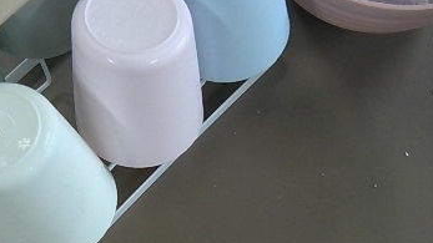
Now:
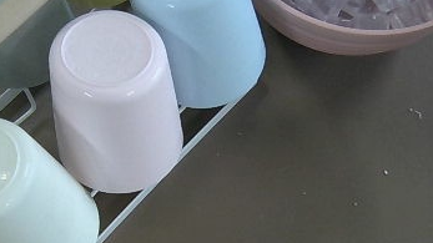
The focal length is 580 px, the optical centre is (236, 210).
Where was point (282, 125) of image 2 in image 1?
[302, 104]
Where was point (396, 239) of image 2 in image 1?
[416, 223]
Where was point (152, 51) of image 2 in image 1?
[178, 19]
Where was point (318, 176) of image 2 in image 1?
[338, 157]
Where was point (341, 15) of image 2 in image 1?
out of view
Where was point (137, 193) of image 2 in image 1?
[156, 168]
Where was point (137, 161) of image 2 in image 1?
[159, 133]
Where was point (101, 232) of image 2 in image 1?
[118, 207]
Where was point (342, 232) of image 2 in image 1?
[361, 214]
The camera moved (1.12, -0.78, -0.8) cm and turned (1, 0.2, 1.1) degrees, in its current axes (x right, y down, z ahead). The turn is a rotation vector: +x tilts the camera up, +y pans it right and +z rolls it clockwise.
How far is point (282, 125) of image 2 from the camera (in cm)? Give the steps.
In image 1: (302, 104)
Lens distortion: small
Without the rotation = (302, 104) rotated by (-1, -0.2, -1.1) degrees = (298, 113)
Shift in x = 298 - 282 = 16 px
Pixels from centre = 298 - 236 = 62 px
Depth = (focal length × move right - pixels from centre × move ahead) / shift = (580 × 1.12 - 62 × (-0.8)) / 16 = (649.6 - (-49.6)) / 16 = 699.2 / 16 = 43.7 cm
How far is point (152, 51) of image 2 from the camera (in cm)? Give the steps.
In image 1: (178, 19)
Lens distortion: small
Without the rotation = (178, 19) rotated by (-1, -0.2, -1.1) degrees = (173, 31)
Shift in x = 173 - 152 = 21 px
Pixels from centre = 173 - 236 = -63 px
Depth = (focal length × move right - pixels from centre × move ahead) / shift = (580 × 1.12 - (-63) × (-0.8)) / 21 = (649.6 - 50.4) / 21 = 599.2 / 21 = 28.5 cm
